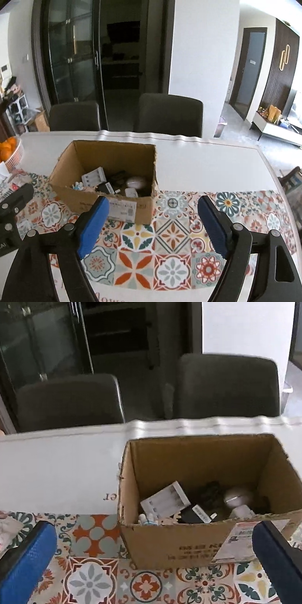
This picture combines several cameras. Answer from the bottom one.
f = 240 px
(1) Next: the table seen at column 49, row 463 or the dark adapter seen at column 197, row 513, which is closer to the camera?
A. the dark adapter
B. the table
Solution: A
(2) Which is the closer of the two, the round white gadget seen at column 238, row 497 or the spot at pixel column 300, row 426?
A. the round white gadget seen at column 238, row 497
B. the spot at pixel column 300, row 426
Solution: A
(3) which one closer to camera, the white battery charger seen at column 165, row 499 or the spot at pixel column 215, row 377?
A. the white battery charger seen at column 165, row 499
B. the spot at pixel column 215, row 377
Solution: A
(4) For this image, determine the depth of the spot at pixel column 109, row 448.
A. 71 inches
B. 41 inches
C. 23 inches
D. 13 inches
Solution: C
